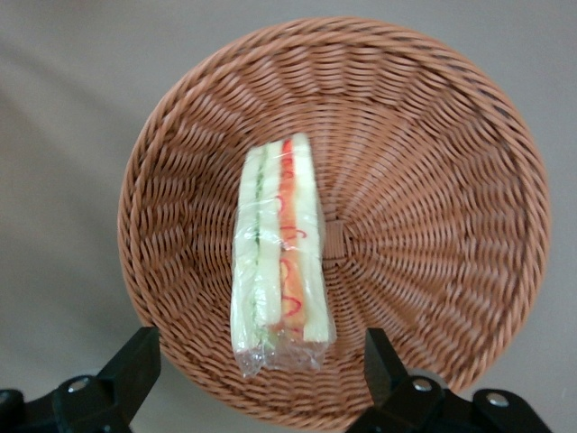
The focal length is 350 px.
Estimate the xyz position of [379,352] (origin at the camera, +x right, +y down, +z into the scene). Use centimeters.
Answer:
(3.1, 4.7, 12.5)

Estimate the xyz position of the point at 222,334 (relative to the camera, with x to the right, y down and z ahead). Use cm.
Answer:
(-5.8, 9.5, 29.3)

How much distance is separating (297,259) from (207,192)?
11.9 cm

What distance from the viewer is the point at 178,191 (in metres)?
0.267

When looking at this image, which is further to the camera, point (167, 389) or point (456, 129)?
point (167, 389)

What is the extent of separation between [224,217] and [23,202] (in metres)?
0.181

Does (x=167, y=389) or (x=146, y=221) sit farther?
(x=167, y=389)

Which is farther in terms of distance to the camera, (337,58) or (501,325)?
(501,325)

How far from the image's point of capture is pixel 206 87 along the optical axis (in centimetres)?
22.0

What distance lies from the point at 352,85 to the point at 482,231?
144 millimetres

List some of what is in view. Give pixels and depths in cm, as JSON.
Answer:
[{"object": "basket", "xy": [434, 179], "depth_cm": 26.4}, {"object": "sandwich", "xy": [278, 248], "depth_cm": 19.6}]

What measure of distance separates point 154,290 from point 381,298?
7.07 inches

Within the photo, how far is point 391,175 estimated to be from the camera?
26.4 centimetres

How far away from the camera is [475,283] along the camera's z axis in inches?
10.49

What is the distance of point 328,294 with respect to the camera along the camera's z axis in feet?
0.947

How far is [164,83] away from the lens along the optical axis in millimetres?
271

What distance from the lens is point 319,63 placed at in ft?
0.741

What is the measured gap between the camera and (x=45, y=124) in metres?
0.285
